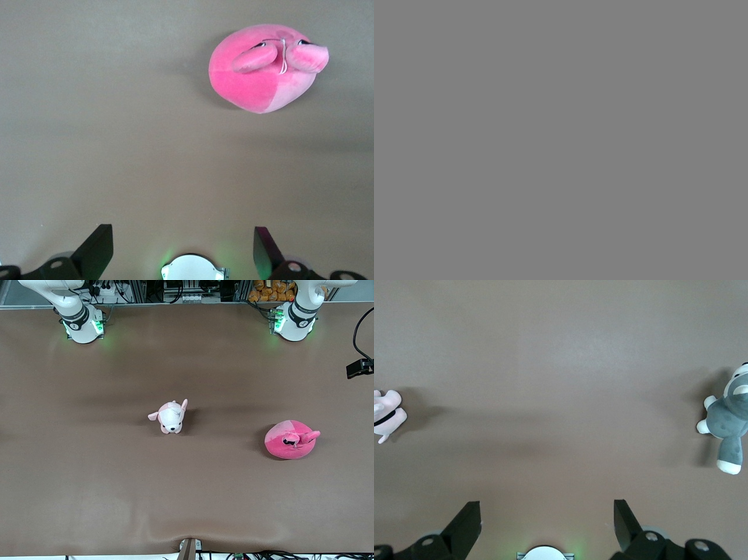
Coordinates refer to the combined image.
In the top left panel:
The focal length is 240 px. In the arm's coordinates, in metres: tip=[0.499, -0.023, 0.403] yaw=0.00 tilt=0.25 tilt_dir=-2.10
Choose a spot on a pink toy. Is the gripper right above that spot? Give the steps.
Pink toy: pixel (258, 81)
Where the gripper would land: (215, 127)
Offset right in the picture: about 0.072 m
Offset up in the picture: about 0.100 m
Picture right, in the arm's axes = (cos(yaw), sin(yaw)) = (cos(0.00), sin(0.00)) = (1.000, 0.000)
Picture up, in the arm's axes = (-sin(yaw), cos(yaw)) = (0.000, 1.000)
Move = offset right * picture right + offset up * picture up = 0.072 * (1.000, 0.000) + 0.100 * (0.000, 1.000) = (0.072, 0.100) m
Target = tip + move = (0.499, -0.023) + (0.072, 0.100) = (0.571, 0.077) m
Length of the move = sqrt(0.072^2 + 0.100^2) = 0.123 m
Lined up (within 0.02 m)? 0.123 >= 0.02, so no
